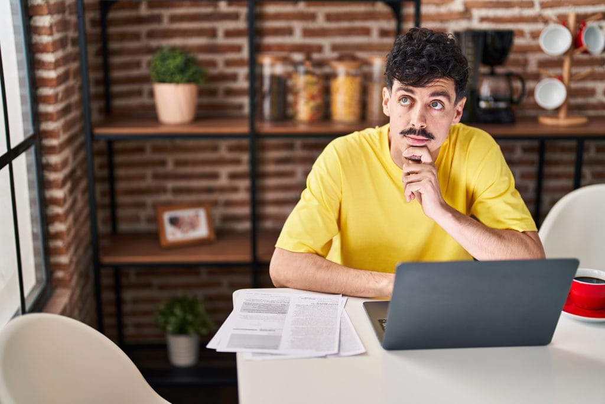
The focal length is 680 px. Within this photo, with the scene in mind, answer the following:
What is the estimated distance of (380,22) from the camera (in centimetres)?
299

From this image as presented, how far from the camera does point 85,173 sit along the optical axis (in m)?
2.88

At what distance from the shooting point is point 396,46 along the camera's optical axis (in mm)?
1878

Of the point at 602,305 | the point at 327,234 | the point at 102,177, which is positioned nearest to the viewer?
the point at 602,305

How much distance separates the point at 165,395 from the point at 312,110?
1.38m

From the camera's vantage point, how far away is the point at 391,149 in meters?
1.98

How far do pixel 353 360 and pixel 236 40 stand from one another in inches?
77.7

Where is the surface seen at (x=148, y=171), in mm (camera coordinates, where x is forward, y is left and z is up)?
(3100, 706, 141)

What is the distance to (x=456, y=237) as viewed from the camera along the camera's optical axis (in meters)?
1.78

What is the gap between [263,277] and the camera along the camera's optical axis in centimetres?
322

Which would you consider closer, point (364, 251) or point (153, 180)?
point (364, 251)

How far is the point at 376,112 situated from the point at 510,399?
70.2 inches

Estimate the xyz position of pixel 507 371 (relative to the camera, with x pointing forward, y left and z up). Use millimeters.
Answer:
(1323, -401, -331)

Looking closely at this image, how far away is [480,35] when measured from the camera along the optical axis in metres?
2.71

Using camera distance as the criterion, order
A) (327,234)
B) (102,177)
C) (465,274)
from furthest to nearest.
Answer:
1. (102,177)
2. (327,234)
3. (465,274)

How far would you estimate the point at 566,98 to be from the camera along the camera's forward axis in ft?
9.26

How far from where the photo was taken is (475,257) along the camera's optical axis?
1.82 m

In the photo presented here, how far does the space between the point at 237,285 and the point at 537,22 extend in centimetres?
183

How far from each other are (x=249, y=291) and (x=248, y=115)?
1.55m

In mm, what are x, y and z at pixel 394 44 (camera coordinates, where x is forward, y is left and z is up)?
(1913, -260, 445)

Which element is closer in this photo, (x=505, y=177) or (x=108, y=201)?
(x=505, y=177)

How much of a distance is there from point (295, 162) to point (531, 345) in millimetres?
1843
